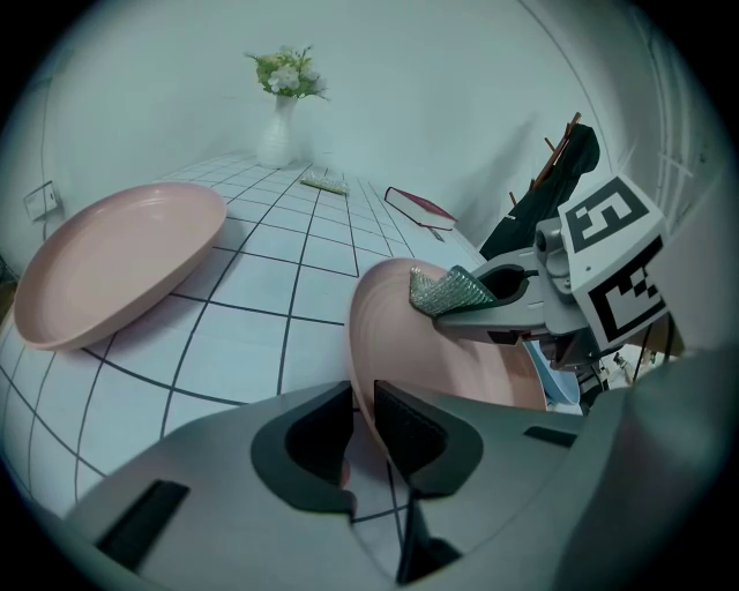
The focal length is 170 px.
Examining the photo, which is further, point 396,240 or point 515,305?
point 396,240

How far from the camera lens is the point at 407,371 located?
0.450ft

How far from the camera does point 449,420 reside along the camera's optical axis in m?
0.056

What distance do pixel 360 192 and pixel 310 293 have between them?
470mm

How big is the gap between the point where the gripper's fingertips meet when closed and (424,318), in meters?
0.095

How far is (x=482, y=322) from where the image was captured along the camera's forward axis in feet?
0.410

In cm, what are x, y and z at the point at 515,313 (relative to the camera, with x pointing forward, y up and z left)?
(10.6, -1.3, -11.3)

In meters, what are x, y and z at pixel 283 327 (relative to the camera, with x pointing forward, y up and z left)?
(0.123, -0.023, 0.061)

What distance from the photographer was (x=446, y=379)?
0.472 ft

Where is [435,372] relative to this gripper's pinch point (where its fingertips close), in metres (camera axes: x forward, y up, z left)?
(0.035, -0.016, -0.057)

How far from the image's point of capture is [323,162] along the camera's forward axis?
0.633m

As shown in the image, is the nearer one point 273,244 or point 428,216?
point 273,244

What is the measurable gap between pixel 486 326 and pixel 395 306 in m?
0.083

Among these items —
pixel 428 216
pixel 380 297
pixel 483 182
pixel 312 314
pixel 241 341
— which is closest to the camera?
pixel 241 341

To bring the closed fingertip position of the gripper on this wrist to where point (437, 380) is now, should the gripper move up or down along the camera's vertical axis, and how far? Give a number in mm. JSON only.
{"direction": "down", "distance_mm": 22}

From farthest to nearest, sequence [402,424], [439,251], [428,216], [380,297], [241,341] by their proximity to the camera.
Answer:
[428,216] > [439,251] > [380,297] > [241,341] > [402,424]

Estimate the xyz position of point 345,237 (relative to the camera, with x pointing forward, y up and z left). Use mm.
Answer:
(253, 89, 28)

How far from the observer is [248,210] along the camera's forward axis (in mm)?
209

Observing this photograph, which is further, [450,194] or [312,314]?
[450,194]

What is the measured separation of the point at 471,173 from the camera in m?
0.699

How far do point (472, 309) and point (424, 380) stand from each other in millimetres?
75

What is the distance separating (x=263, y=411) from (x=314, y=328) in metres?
0.075

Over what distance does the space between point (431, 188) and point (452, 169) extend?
14.4cm

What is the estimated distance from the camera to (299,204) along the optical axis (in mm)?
275

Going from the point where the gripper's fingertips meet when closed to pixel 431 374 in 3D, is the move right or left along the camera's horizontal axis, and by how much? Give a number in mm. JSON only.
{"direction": "right", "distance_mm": 51}

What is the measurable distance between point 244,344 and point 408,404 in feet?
0.352

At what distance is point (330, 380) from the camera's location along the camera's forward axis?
0.111 m
